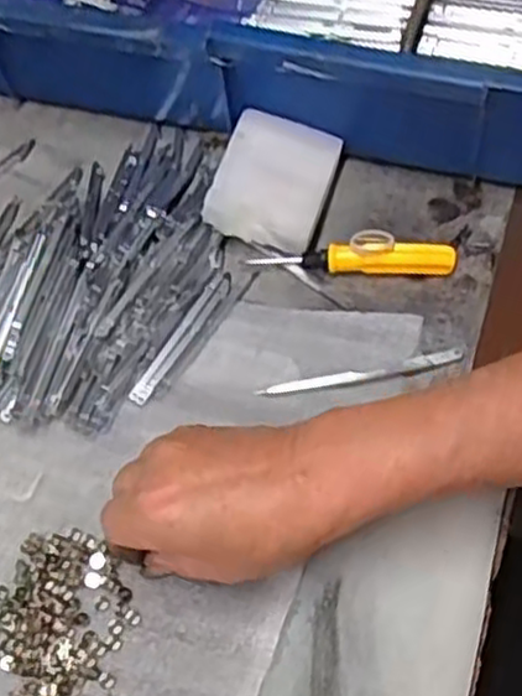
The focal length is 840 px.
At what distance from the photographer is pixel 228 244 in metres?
0.49

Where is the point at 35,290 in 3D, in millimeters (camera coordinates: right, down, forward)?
(-116, -27, 460)

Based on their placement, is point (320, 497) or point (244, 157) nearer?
point (320, 497)

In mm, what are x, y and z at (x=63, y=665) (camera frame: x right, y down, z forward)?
(-87, 139, 356)

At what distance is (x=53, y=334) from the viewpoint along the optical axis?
449mm

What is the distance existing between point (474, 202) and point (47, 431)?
0.883ft

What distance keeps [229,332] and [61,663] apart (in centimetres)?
19.3

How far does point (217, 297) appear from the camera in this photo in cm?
47.4

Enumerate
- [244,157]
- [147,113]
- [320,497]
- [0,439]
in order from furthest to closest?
[147,113] > [244,157] > [0,439] > [320,497]

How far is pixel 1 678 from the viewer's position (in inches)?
14.14

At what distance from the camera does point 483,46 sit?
47.6 centimetres

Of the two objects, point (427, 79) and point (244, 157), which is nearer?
point (427, 79)

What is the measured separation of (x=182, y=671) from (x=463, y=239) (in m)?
0.28

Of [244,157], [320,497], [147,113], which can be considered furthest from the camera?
[147,113]

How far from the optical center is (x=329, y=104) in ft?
1.60

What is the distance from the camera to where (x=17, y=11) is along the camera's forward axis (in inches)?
20.14

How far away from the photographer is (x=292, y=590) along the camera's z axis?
0.36 m

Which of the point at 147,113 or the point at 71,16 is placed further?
the point at 147,113

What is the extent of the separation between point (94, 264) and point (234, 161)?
0.10 m

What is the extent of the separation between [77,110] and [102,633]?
339mm

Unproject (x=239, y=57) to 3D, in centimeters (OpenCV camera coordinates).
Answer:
(-1.0, -14.8, 48.3)

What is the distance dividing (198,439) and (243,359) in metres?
0.11

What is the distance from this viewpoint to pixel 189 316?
46.5 cm
